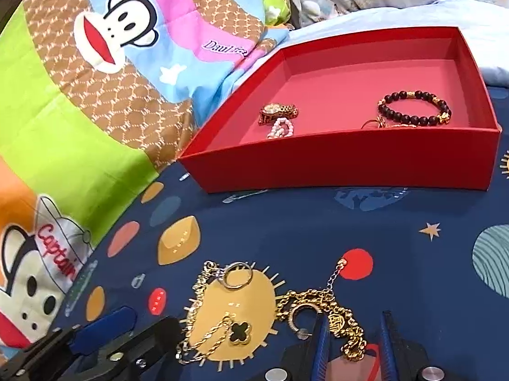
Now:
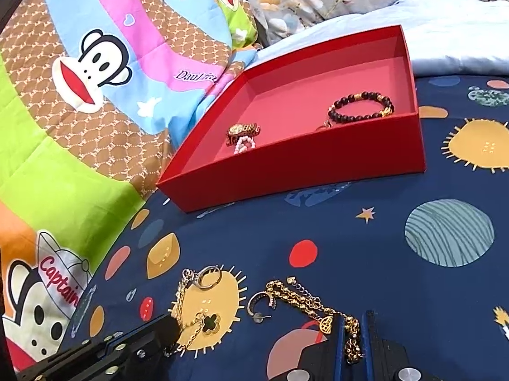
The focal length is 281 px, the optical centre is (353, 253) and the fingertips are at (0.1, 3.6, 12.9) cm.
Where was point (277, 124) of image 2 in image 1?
[318, 109]
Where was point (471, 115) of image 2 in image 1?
out of view
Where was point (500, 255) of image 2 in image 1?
out of view
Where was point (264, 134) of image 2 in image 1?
[302, 117]
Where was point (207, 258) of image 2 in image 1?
[233, 251]
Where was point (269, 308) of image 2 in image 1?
[315, 324]
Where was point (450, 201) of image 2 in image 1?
out of view
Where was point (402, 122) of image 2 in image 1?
[475, 136]
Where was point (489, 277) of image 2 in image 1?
out of view
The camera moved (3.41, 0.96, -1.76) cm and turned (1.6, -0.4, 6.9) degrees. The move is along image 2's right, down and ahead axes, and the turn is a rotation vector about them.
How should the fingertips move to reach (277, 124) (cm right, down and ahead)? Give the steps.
Match in image 1: (318, 109)
Lens distortion: too large to triangulate
Depth ≈ 28.5 cm
Right of the camera ≈ -8.6 cm
Down from the camera ≈ -14.7 cm
From the fingertips = (right, down, depth) − fingertips = (-8.6, -14.7, 28.5) − (0.1, 3.6, 12.9) = (-8.7, -18.3, 15.6) cm
Between the fingers? no
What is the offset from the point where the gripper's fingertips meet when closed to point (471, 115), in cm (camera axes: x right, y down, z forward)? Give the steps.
Match in image 1: out of view, so can't triangulate
Depth ≈ 22.7 cm
Right of the camera ≈ 11.2 cm
Down from the camera ≈ -13.2 cm
From the fingertips = (right, down, depth) − fingertips = (11.2, -13.2, 22.7) − (0.1, 3.6, 12.9) = (11.1, -16.8, 9.8) cm
Between the fingers? no
